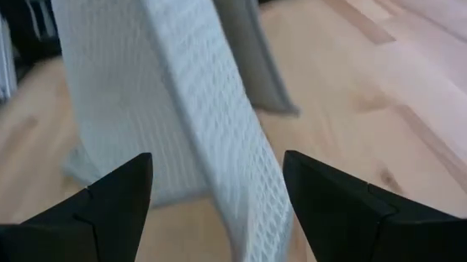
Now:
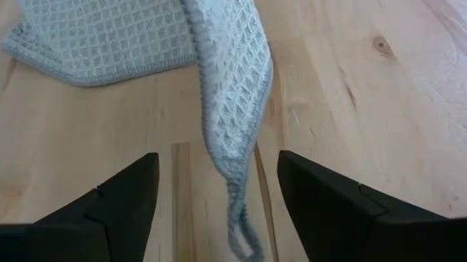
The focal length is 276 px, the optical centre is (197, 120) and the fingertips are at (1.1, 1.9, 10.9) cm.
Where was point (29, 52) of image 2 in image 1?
[81, 173]
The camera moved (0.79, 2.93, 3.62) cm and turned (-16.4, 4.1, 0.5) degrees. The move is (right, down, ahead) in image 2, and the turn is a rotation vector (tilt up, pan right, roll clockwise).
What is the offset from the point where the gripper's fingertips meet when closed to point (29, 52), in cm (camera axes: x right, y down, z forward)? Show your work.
Same point in image 1: (81, 173)
Lens distortion: small
Without the rotation = (81, 173) rotated by (16.4, -4.1, -0.5) degrees = (59, 95)
Disparity in y = 95 - 52 = 43 px
Pixels from centre = 95 - 120 = -25 px
Depth = (focal length · move down - pixels from centre · move ahead) / disparity = (276 · 2.93 - (-25) · 3.62) / 43 = (808.68 - (-90.5)) / 43 = 899.18 / 43 = 20.9 cm
Right of the camera ≈ -12.9 cm
Down from the camera ≈ -5.2 cm
Offset = (right, down, depth) - fingertips = (-12.9, -5.2, 20.9) - (1.1, 1.9, 10.9) = (-14.0, -7.1, 10.0) cm
Between the fingers? no
